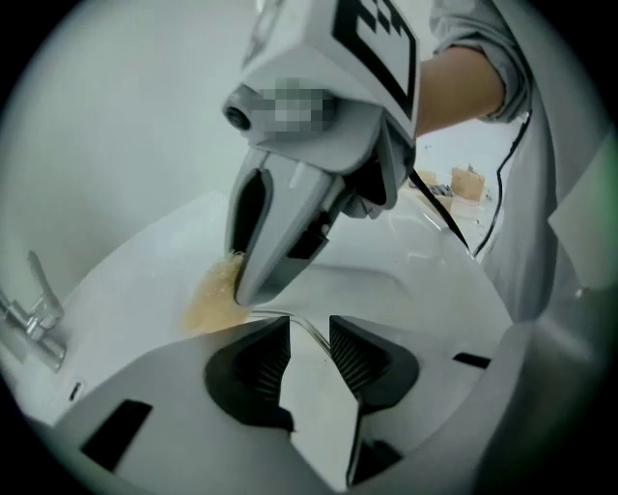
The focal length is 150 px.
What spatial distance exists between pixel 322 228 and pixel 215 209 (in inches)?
15.20

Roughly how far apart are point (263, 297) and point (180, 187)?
527 mm

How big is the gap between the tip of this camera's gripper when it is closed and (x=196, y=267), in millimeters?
222

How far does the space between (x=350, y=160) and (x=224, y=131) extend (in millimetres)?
690

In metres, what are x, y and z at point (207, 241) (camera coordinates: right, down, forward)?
(-0.197, -0.011, 0.249)

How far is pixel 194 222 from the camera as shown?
297 millimetres

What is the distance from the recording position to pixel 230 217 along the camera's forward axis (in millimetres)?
116

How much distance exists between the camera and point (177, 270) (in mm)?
193

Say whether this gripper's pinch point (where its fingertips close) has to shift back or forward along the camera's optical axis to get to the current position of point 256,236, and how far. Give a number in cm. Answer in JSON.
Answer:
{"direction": "back", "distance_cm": 2.8}

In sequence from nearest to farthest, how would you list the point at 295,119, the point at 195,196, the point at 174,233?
the point at 295,119
the point at 174,233
the point at 195,196

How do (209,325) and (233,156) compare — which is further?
(233,156)

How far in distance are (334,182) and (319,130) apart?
0.082 feet

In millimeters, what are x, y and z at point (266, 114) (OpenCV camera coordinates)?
(-22, -72, 61)

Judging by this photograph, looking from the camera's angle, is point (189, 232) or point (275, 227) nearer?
point (275, 227)

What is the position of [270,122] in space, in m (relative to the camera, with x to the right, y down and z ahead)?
(-0.020, -0.068, 0.064)

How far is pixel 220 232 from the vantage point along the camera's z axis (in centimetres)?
26.5

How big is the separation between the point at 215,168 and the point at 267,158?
577 mm

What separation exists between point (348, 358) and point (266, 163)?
12.0 cm

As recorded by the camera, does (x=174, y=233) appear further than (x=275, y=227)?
Yes

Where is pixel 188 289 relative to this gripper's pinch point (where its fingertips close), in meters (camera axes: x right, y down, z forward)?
(-0.209, 0.019, 0.089)

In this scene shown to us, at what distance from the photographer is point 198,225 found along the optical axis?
0.296 meters

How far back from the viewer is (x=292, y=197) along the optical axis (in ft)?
0.214

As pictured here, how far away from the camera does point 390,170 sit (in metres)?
0.064

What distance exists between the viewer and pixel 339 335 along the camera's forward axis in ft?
0.228

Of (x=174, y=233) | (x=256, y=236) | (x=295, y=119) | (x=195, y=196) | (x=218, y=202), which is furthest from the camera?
(x=195, y=196)

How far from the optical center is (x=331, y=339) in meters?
0.079
